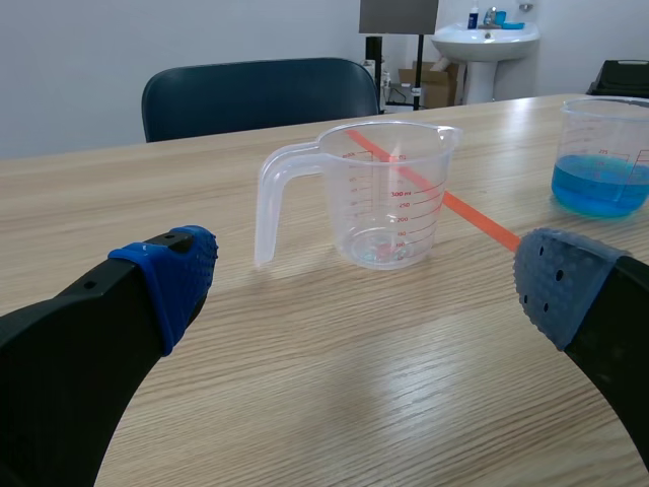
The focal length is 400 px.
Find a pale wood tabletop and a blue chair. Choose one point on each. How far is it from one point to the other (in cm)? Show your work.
Pale wood tabletop: at (304, 406), depth ≈ 19.3 cm
Blue chair: at (254, 97), depth ≈ 70.9 cm
Difference across the image ≈ 36.8 cm
Depth difference = 70.9 − 19.3 = 51.6 cm
Total distance = √(difference across the image² + depth difference²) = √(36.8² + 51.6²) = 63.4 cm
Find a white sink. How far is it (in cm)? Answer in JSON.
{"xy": [484, 39], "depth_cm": 171.2}
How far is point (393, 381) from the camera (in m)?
0.204
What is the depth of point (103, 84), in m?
1.157
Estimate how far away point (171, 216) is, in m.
0.371
